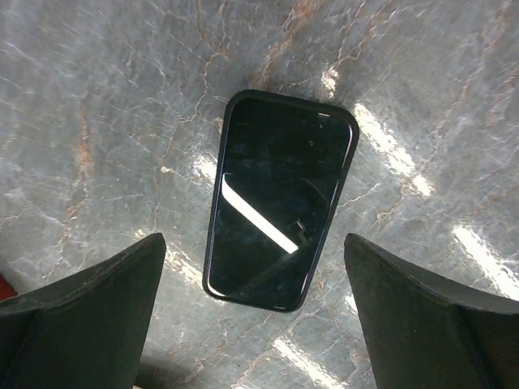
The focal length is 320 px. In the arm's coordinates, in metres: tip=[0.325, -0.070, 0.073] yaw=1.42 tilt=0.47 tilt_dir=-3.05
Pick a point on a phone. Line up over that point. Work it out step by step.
Phone: pixel (287, 147)
Spot straight below the gripper: (264, 195)
Offset right in the picture: about 0.014 m
Offset up in the picture: about 0.030 m
Picture right, in the arm's axes = (cos(yaw), sin(yaw)) = (cos(1.42), sin(1.42)) = (0.150, 0.989)
Picture up, in the arm's axes = (-sin(yaw), cos(yaw)) = (-0.989, 0.150)
Move = offset right * picture right + offset up * picture up = 0.014 * (0.150, 0.989) + 0.030 * (-0.989, 0.150) = (-0.028, 0.018) m
Goal = tip + move = (0.325, -0.070) + (-0.028, 0.018) = (0.297, -0.052) m
Distance to move = sqrt((-0.028)^2 + 0.018^2) = 0.033 m
Already lined up (within 0.02 m)? 0.033 >= 0.02, so no
